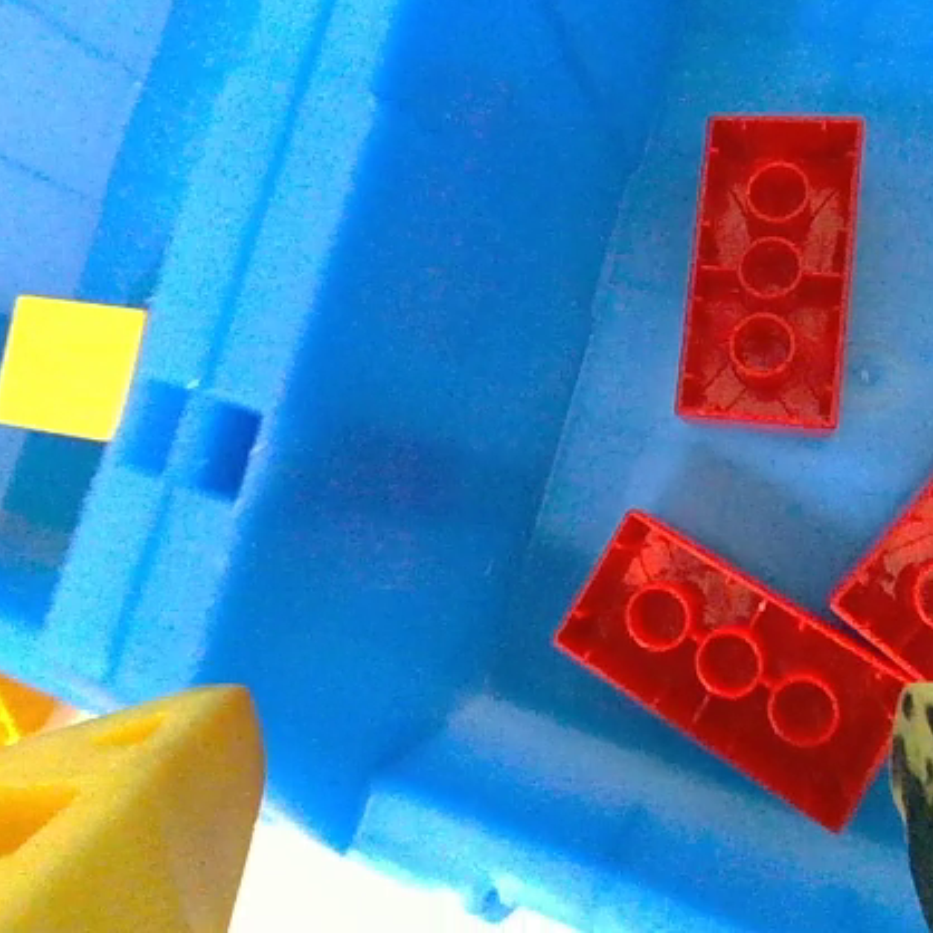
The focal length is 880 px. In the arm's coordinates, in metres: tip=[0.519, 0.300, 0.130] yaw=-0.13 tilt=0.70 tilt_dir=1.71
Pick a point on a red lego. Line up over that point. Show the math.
Red lego: at (742, 670)
Going straight down, the gripper lands at: (669, 663)
Offset right in the picture ≈ 0.014 m
Offset up in the picture ≈ -0.001 m
Picture right, in the arm's axes = (cos(yaw), sin(yaw)) = (cos(-0.13), sin(-0.13)) = (0.992, -0.130)
Picture up, in the arm's axes = (-sin(yaw), cos(yaw)) = (0.130, 0.992)
Move = offset right · picture right + offset up · picture up = 0.014 · (0.992, -0.130) + (-0.001) · (0.130, 0.992) = (0.014, -0.003) m
Goal = tip + move = (0.519, 0.300) + (0.014, -0.003) = (0.533, 0.297) m
Distance to move = √(0.014² + (-0.003)²) = 0.014 m
Lined up before moving (within 0.02 m)? 0.014 < 0.02, so yes
